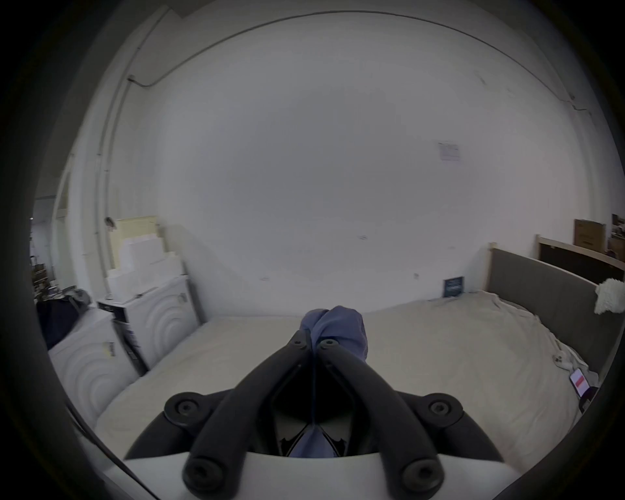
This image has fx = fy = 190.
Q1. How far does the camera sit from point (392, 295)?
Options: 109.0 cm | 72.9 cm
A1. 109.0 cm

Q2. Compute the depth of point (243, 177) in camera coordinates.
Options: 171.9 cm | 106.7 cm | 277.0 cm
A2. 106.7 cm

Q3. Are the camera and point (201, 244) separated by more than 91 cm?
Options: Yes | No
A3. Yes

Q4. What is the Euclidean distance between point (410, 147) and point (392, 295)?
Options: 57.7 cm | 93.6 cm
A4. 93.6 cm

